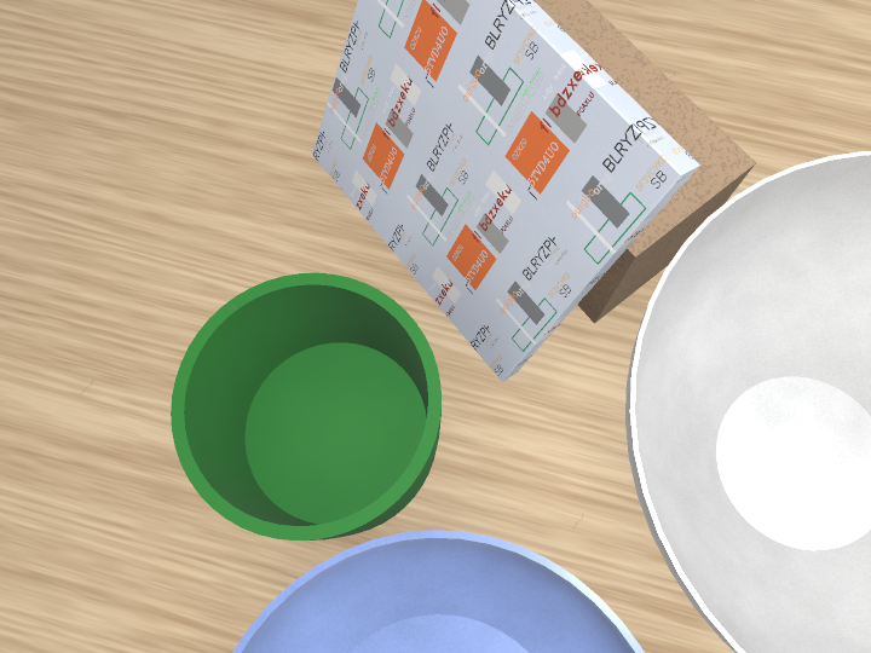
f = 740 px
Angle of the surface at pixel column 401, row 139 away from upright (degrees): 27
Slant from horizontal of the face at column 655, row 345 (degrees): 64
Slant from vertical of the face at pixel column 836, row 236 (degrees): 30
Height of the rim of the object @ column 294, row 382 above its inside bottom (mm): 60
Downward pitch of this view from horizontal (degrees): 73
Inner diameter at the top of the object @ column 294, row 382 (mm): 73
